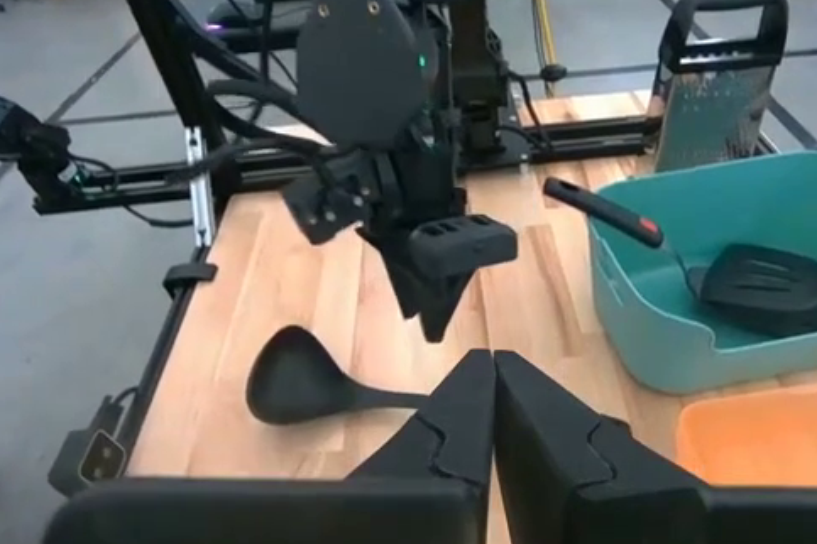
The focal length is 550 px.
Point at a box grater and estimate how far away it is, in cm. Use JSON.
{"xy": [716, 71], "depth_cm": 56.2}
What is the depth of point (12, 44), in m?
3.998
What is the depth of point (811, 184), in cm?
53.8
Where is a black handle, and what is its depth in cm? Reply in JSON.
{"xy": [592, 205], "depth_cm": 48.5}
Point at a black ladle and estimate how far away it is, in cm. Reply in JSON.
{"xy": [300, 391], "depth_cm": 48.7}
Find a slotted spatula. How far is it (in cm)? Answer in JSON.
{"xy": [762, 277], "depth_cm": 51.3}
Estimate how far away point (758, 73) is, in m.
0.566
